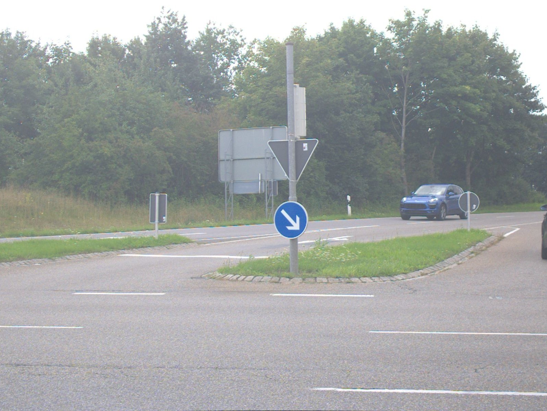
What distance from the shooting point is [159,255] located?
26.2m

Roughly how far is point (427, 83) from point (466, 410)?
64.6 m

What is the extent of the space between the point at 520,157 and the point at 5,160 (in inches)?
1413

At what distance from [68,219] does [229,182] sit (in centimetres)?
1317

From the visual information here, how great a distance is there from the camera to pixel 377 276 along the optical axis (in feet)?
60.8

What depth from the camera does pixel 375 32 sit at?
2834 inches

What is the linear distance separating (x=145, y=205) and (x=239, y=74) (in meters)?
25.8

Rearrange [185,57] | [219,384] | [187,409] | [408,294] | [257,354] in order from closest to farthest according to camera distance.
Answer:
[187,409]
[219,384]
[257,354]
[408,294]
[185,57]

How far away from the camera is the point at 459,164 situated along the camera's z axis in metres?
78.1

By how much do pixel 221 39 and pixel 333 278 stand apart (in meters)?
54.8

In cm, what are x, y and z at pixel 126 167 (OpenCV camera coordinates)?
(-607, -154, 4835)

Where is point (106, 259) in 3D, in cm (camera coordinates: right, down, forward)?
(-353, 113, 2469)

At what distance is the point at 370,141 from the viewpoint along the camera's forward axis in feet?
208

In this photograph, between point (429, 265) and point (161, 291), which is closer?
point (161, 291)

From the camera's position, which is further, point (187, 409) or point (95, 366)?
point (95, 366)

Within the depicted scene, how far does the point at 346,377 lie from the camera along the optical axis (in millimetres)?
9161

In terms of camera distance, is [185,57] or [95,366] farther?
[185,57]

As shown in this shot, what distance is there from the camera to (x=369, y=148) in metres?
62.7

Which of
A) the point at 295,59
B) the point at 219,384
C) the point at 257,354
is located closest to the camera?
the point at 219,384

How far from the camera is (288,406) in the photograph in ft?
26.5

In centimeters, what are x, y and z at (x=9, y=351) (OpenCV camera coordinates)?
(-244, 134, 1086)

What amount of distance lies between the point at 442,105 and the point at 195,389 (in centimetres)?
6346

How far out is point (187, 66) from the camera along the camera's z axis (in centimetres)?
6571
